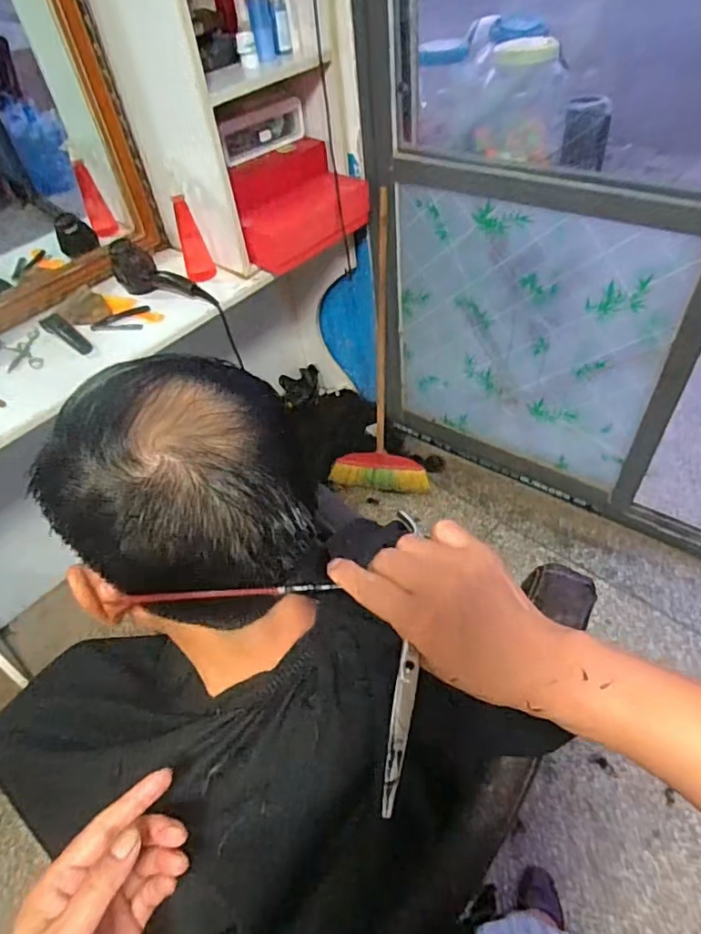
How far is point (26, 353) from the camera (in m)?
1.17
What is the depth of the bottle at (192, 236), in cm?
126.4
